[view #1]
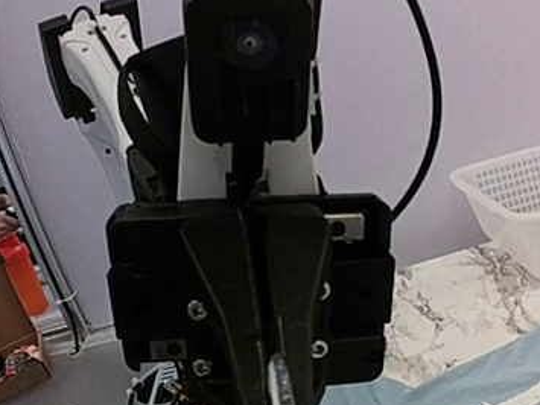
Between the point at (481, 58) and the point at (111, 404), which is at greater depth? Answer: Of the pair the point at (481, 58) and the point at (111, 404), the one farther out is the point at (481, 58).
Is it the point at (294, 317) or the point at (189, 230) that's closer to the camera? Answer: Of the point at (294, 317) and the point at (189, 230), the lower depth value goes to the point at (294, 317).
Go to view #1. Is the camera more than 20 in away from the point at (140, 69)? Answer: No
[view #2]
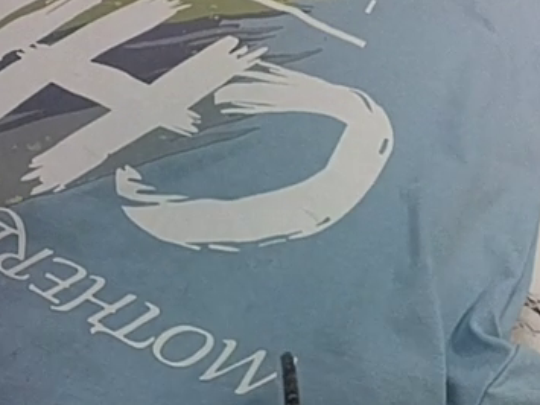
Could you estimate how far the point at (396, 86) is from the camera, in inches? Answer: The estimated depth of the point at (396, 86) from the camera is 8.6 in.
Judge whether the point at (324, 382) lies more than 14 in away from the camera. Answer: No
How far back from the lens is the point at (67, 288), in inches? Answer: The estimated depth of the point at (67, 288) from the camera is 5.8 in.
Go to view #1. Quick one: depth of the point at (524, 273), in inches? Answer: The estimated depth of the point at (524, 273) from the camera is 24.5 in.
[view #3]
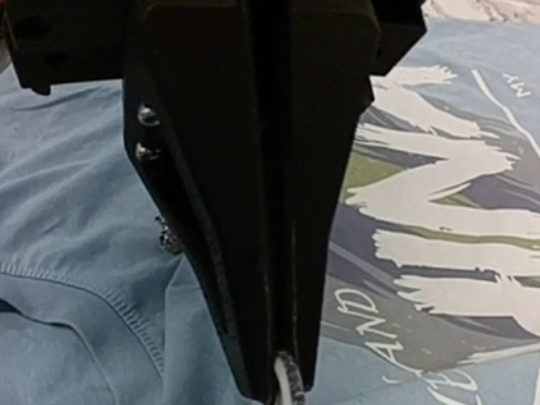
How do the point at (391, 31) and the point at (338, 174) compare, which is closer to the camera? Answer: From the camera's viewpoint, the closer of the point at (391, 31) and the point at (338, 174) is the point at (338, 174).
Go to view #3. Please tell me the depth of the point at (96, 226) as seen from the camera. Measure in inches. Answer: The distance between the camera and the point at (96, 226) comes out to 8.7 in.
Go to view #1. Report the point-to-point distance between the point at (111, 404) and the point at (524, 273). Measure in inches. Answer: A string stretched from the point at (111, 404) to the point at (524, 273) would measure 21.9 in.
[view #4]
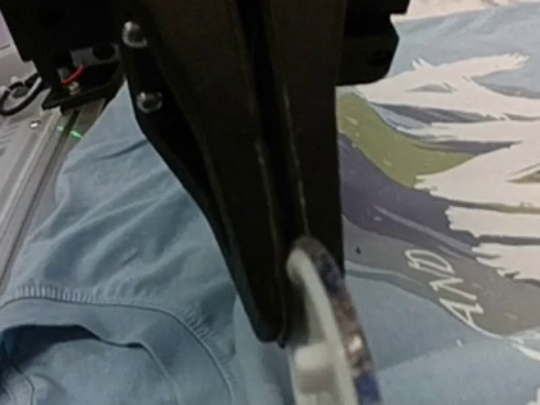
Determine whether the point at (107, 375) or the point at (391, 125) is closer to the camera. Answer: Between the point at (107, 375) and the point at (391, 125), the one more in the foreground is the point at (107, 375).
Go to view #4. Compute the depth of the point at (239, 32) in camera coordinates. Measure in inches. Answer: The point at (239, 32) lies at roughly 3.1 in from the camera.
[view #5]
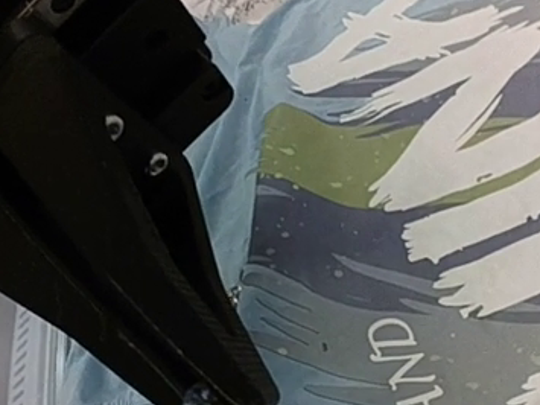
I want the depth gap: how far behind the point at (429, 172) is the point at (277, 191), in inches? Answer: From the viewpoint, the point at (277, 191) is farther than the point at (429, 172) by approximately 1.5 in.
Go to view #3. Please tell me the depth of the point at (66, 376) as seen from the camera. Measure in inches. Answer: From the lens, the point at (66, 376) is about 6.6 in away.
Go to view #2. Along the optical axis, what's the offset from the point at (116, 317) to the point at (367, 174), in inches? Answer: The depth of the point at (367, 174) exceeds that of the point at (116, 317) by 1.8 in.
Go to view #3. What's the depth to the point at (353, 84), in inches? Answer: Judging by eye, the point at (353, 84) is 3.8 in from the camera.
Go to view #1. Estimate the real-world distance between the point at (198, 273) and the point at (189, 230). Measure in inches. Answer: From the point at (198, 273) to the point at (189, 230) it is 0.7 in.
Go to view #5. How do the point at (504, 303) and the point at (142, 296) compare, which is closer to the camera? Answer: Measured from the camera, the closer of the point at (504, 303) and the point at (142, 296) is the point at (142, 296).
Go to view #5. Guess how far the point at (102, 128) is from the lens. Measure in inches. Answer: The z-distance from the camera to the point at (102, 128) is 3.7 in.
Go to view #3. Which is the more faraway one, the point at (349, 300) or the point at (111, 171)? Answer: Out of the point at (349, 300) and the point at (111, 171), the one further from the camera is the point at (111, 171).
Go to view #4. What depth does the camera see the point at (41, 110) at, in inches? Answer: The depth at the point at (41, 110) is 16.8 in.
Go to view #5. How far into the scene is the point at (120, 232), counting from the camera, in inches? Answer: Seen from the camera, the point at (120, 232) lies at a depth of 3.4 in.
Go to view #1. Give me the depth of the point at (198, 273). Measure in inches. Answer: The depth at the point at (198, 273) is 5.7 in.
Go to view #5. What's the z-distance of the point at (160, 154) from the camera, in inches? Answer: Relative to the camera, the point at (160, 154) sits at a depth of 5.0 in.
